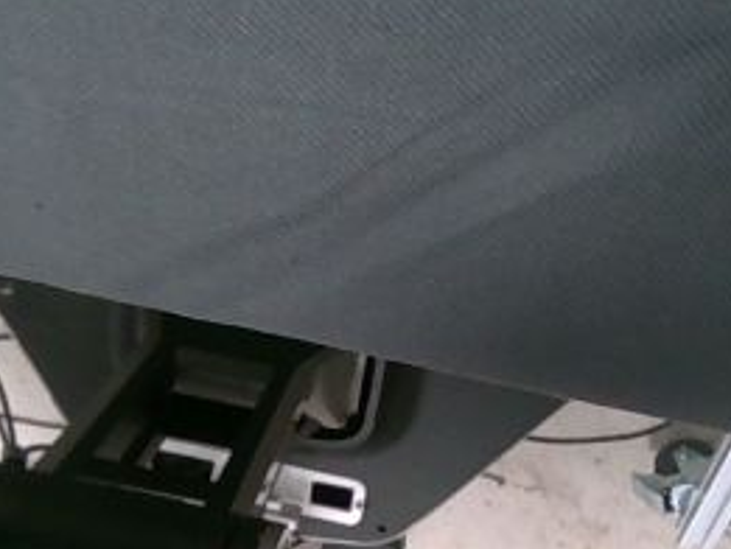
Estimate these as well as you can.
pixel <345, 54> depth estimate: 16.4 cm
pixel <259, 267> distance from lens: 18.6 cm
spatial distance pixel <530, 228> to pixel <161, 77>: 6.2 cm
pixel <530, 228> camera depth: 17.4 cm
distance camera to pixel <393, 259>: 18.1 cm
